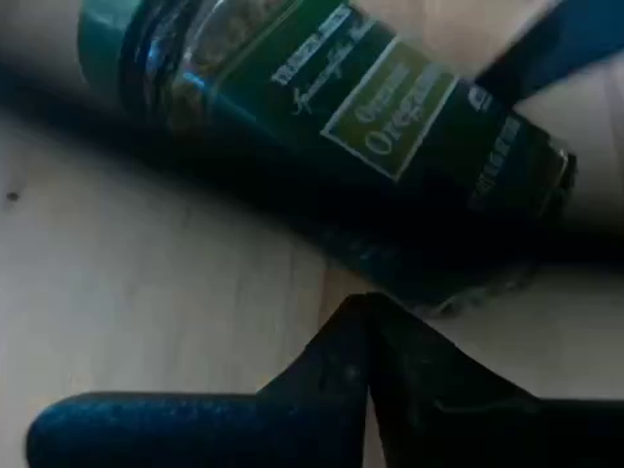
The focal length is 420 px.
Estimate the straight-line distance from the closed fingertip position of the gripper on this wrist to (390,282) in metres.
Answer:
0.015

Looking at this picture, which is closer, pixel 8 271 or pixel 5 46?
pixel 8 271

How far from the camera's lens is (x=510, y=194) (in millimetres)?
88

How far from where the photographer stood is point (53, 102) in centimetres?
11.5

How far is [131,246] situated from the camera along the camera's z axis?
0.340ft

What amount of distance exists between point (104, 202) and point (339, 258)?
61 millimetres

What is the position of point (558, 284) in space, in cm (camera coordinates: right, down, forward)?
(7.5, 1.5, 12.5)

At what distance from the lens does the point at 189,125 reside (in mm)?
93

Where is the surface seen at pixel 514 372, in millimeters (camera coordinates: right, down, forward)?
(55, 37, 111)

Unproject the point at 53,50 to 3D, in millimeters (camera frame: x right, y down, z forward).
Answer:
(-73, -52, 121)

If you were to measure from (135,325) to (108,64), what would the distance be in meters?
0.060

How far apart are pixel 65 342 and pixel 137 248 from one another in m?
0.026

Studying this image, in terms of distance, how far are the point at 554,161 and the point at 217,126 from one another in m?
0.075

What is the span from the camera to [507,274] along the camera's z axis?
94mm

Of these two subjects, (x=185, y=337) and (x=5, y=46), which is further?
(x=5, y=46)

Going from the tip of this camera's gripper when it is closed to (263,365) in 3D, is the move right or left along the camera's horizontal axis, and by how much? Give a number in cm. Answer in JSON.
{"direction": "left", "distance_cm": 2.4}

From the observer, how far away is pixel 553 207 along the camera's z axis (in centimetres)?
9.1

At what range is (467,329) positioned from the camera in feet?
0.372

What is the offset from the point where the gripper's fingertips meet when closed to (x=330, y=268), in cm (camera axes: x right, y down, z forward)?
(-0.7, -1.1, 0.3)

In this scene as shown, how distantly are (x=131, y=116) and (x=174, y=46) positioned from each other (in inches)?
1.04

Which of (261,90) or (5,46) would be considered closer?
(261,90)

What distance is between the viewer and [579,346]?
11.8 centimetres

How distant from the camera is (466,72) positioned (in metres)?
0.153

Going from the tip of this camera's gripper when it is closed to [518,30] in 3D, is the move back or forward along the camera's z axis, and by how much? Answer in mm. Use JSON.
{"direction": "forward", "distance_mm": 60}
